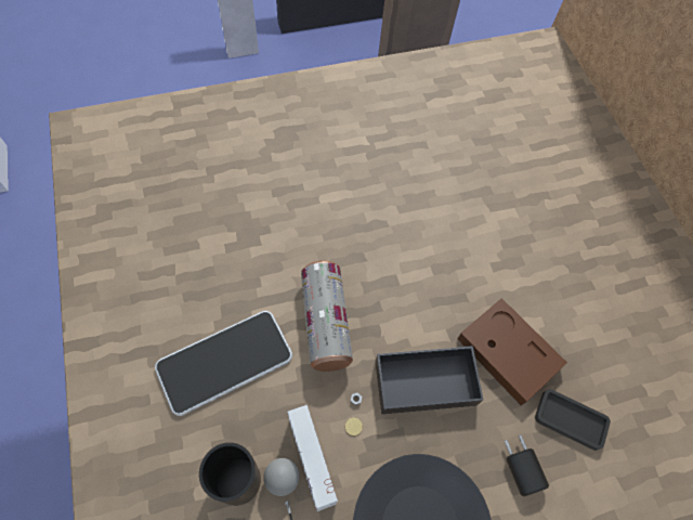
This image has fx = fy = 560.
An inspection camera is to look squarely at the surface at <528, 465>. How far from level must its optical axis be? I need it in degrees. 89 deg
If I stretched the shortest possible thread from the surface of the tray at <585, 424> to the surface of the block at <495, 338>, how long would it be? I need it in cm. 0.7 cm
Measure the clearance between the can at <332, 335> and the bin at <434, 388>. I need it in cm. 3.0 cm
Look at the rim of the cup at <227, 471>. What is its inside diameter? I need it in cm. 5.0 cm
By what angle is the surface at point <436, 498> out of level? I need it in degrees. 1 deg
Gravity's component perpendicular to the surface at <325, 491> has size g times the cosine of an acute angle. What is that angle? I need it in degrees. 0 deg
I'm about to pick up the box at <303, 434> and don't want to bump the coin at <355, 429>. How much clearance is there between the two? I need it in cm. 3.8 cm
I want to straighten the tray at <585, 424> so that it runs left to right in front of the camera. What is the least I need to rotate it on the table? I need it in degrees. 26 deg
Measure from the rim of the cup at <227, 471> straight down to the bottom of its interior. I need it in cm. 8.6 cm
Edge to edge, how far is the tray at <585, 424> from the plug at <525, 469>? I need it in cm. 3.1 cm
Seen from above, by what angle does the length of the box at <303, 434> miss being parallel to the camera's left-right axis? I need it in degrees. 70 deg
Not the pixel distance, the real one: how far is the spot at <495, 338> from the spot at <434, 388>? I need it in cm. 10.1 cm
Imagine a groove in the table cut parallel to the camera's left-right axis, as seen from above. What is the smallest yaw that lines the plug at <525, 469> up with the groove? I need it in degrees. 73 deg
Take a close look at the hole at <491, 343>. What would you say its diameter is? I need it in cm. 1.1 cm
